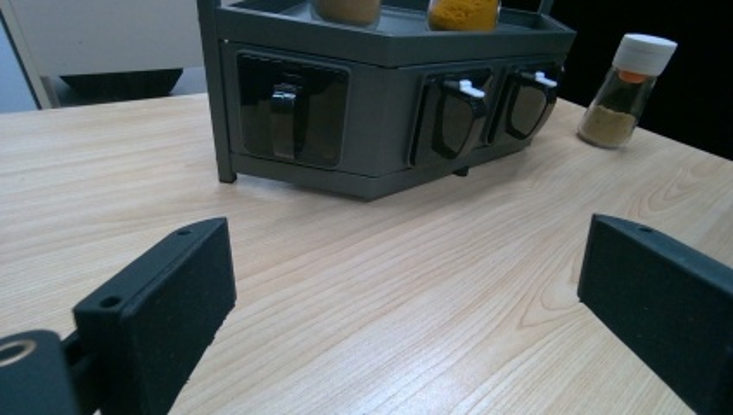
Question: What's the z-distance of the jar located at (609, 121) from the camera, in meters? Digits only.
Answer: 0.565

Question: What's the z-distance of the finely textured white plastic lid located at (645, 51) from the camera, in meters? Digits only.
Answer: 0.502

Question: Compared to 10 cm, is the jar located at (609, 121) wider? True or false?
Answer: false

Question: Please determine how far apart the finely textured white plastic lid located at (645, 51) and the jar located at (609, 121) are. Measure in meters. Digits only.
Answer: 0.103

